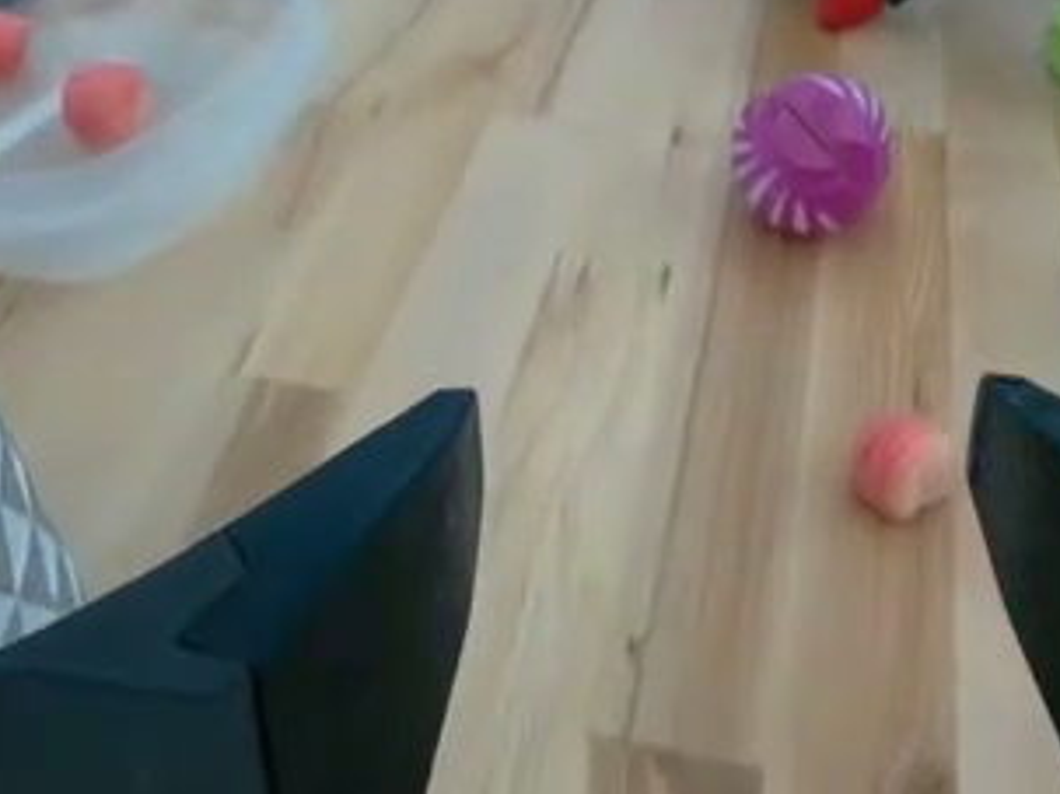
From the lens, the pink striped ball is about 14.7 inches away.
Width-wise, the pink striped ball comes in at 2.1 inches.
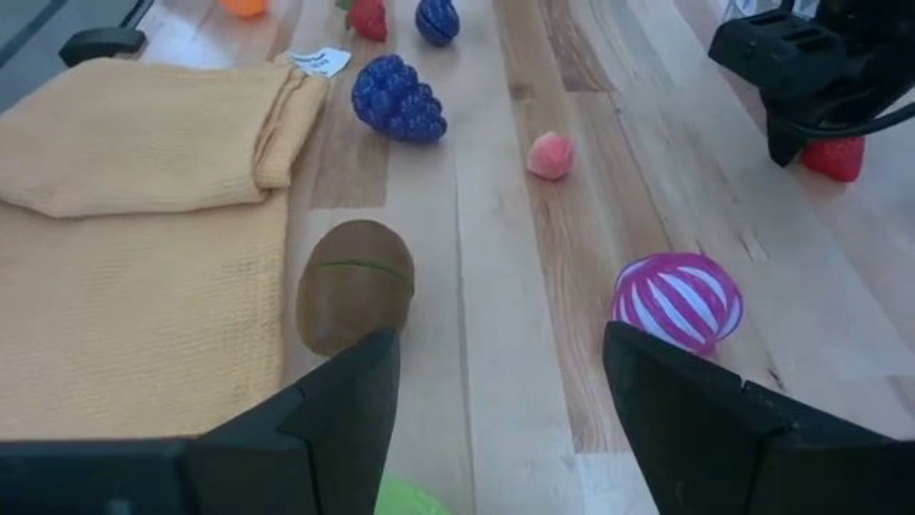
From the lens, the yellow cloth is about 11.1 inches away.
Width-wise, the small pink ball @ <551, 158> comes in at 1.0 inches.
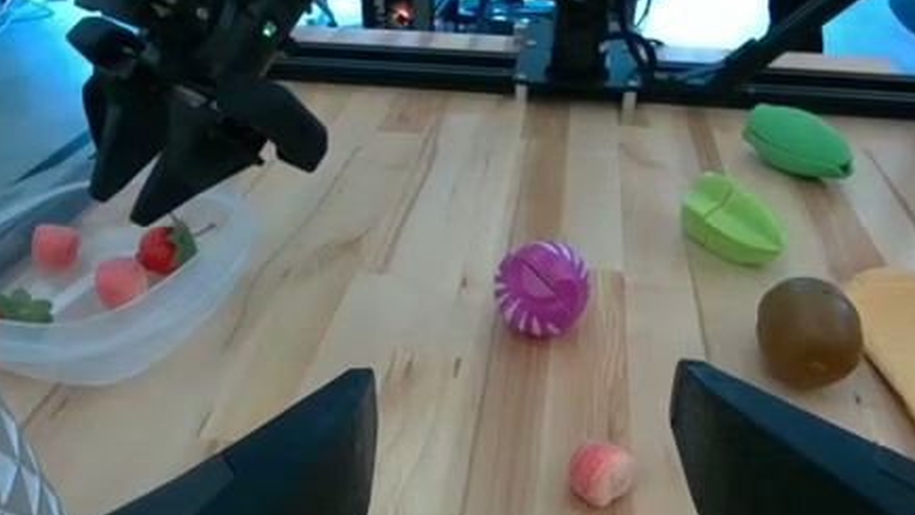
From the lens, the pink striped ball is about 14.9 inches away.
